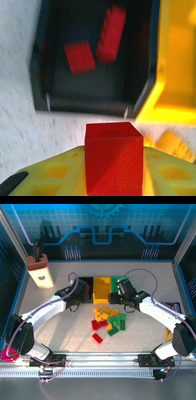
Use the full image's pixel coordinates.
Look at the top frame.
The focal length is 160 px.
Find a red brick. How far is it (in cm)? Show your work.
Location: (113, 157)
Opposite edges: (84, 158), (143, 158)
Size in the image = 143 - 84 = 59 px
Physical size ≈ 2.8 cm
Depth = focal length · physical size / size in the image = 160 · 2.8 / 59 = 7.6 cm
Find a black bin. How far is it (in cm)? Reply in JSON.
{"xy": [40, 77], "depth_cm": 14.8}
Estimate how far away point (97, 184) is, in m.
0.076
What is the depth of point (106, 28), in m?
0.206
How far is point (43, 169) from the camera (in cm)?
6.9
